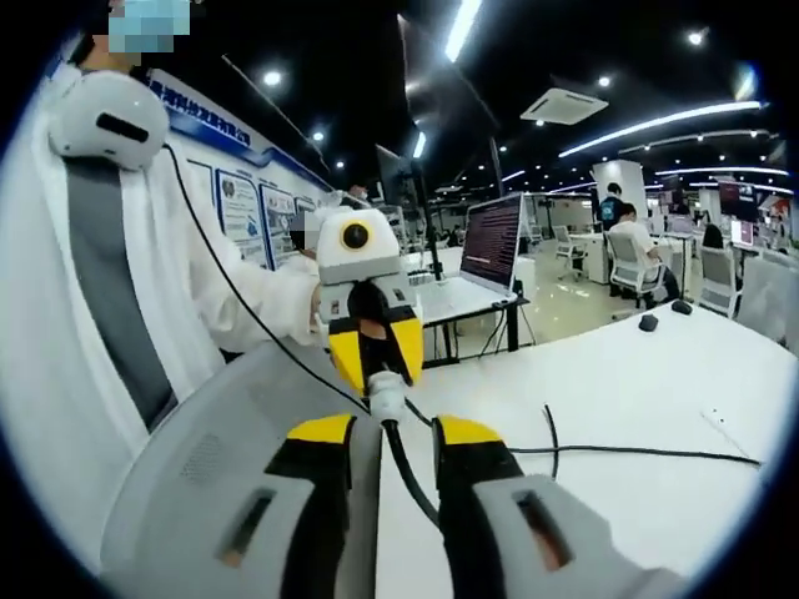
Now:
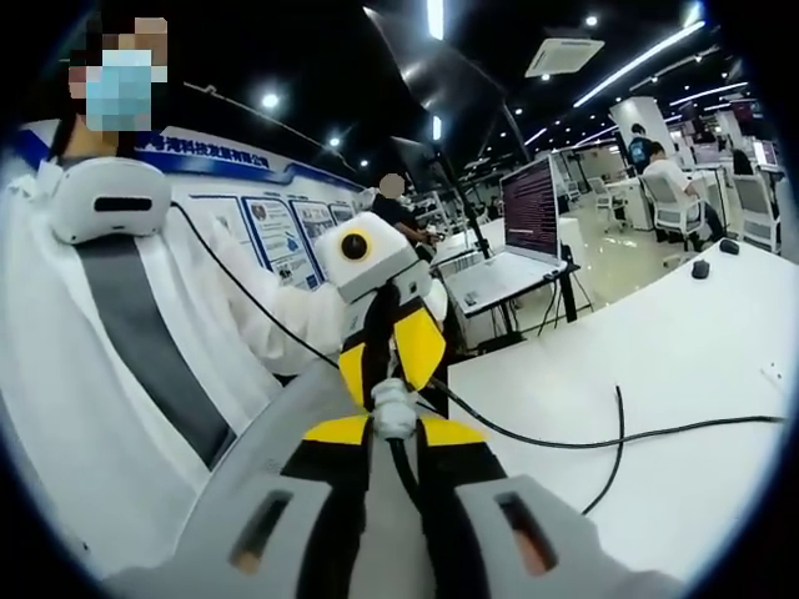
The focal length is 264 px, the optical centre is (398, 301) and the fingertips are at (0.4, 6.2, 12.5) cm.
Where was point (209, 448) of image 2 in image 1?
[151, 409]
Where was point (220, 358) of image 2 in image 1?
[174, 317]
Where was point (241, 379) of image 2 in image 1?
[190, 345]
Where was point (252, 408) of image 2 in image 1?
[196, 377]
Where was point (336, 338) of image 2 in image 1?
[291, 323]
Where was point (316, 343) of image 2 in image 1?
[269, 324]
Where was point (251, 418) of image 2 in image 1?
[194, 387]
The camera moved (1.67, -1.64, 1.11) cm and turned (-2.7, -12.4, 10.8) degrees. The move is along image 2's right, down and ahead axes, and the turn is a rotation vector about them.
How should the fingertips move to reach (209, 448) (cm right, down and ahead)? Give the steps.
Same point in image 1: (151, 409)
Lens distortion: too large to triangulate
Depth ≈ 16.6 cm
Right of the camera ≈ -17.4 cm
Down from the camera ≈ 13.5 cm
Offset = (right, down, depth) - fingertips = (-17.4, 13.5, 16.6) - (0.4, 6.2, 12.5) = (-17.8, 7.3, 4.1) cm
Between the fingers? no
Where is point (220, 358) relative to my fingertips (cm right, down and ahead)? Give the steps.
Same point in image 1: (174, 317)
Lens distortion: too large to triangulate
Depth ≈ 24.1 cm
Right of the camera ≈ -19.9 cm
Down from the camera ≈ 6.4 cm
Offset = (right, down, depth) - fingertips = (-19.9, 6.4, 24.1) - (0.4, 6.2, 12.5) = (-20.3, 0.2, 11.6) cm
Between the fingers? no
